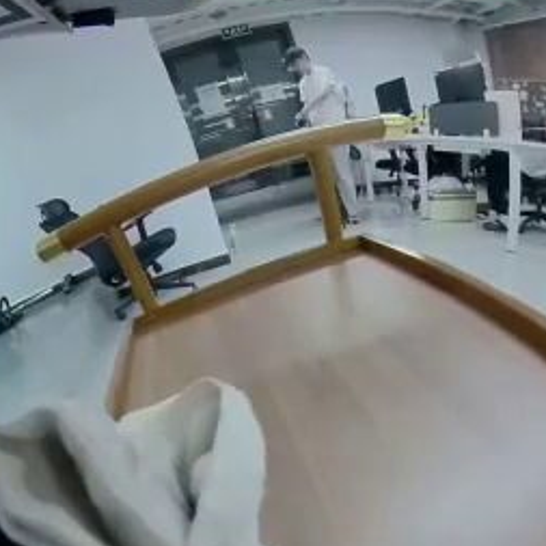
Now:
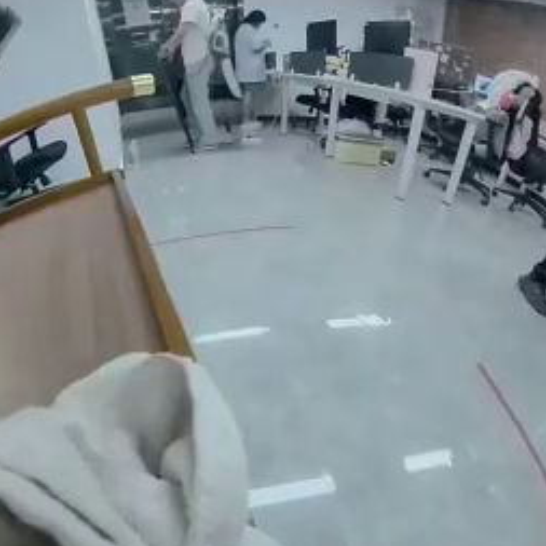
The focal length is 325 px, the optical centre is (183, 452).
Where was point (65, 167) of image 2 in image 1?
[176, 253]
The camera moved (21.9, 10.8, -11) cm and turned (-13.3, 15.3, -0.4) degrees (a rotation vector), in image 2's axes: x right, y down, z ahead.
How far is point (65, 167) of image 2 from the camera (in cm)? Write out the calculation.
Match in image 1: (176, 253)
Lens distortion: too large to triangulate
Depth ≈ 207.1 cm
